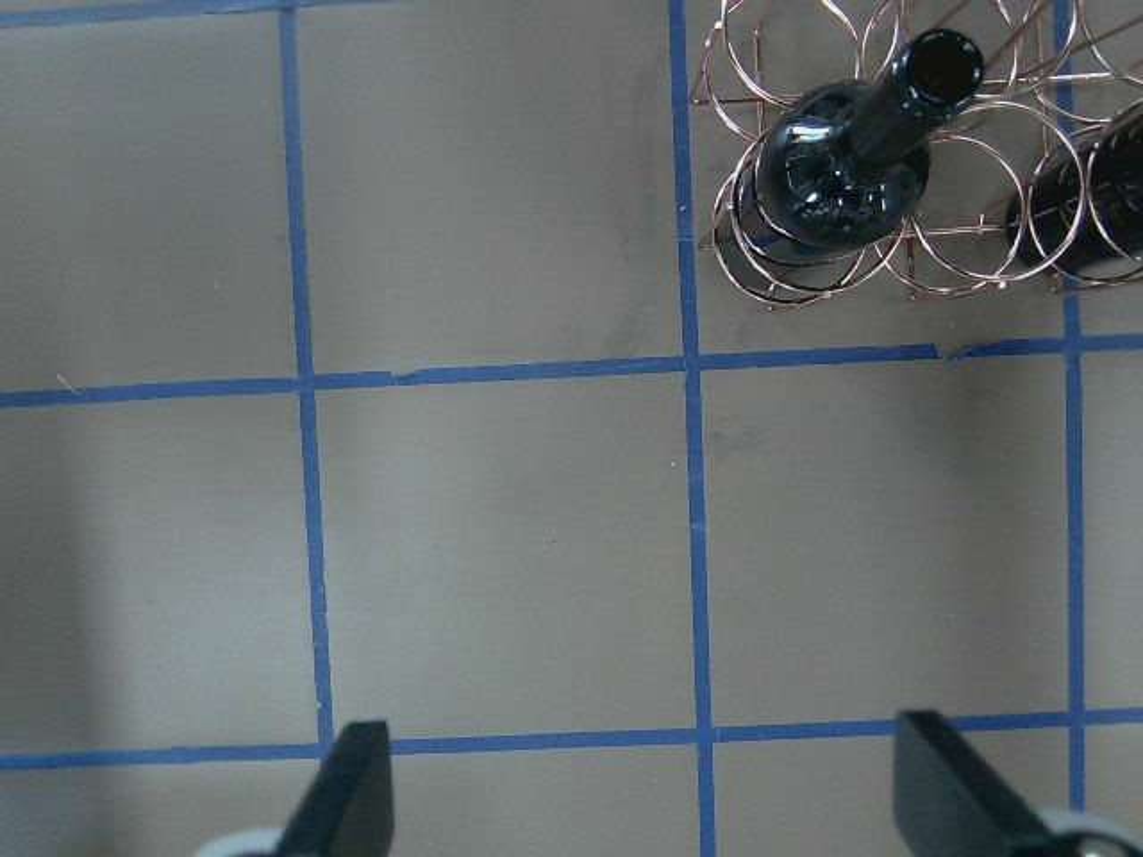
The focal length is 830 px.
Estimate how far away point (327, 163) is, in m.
0.517
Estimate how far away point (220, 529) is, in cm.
53.1
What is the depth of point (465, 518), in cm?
52.8
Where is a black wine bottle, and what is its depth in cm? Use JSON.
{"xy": [840, 174], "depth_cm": 33.8}
